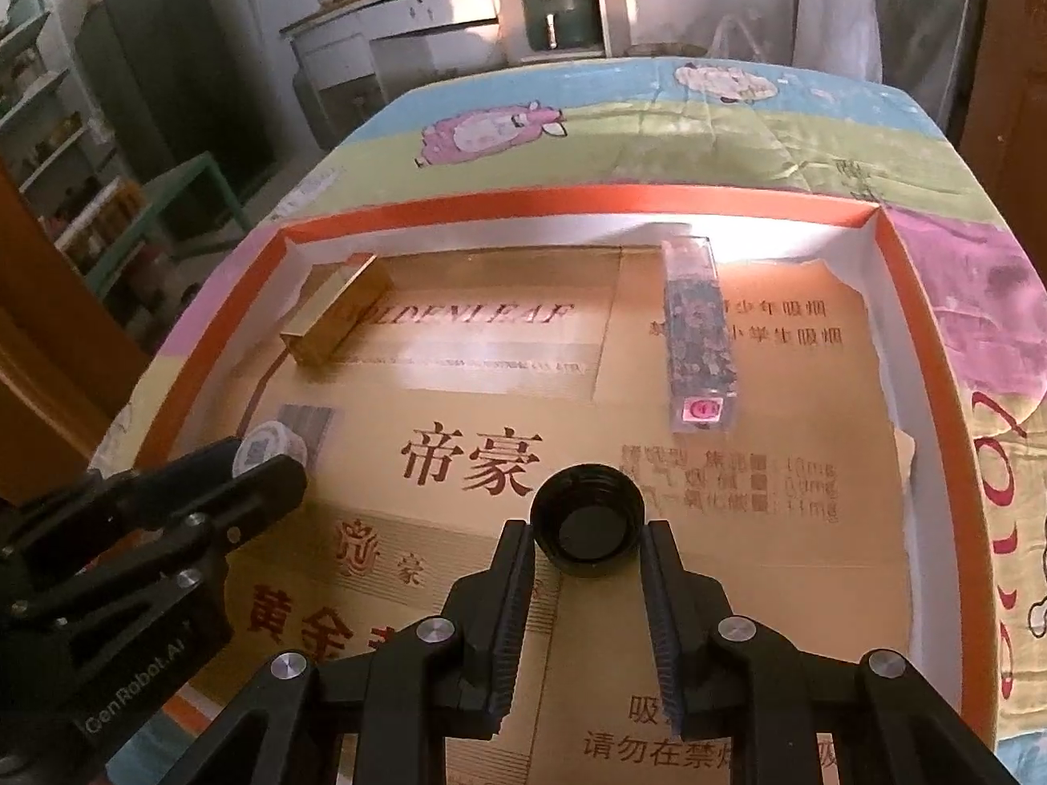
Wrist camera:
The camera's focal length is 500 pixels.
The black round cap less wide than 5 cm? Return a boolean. true
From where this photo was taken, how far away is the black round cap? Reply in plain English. The camera is 13.0 cm from the black round cap.
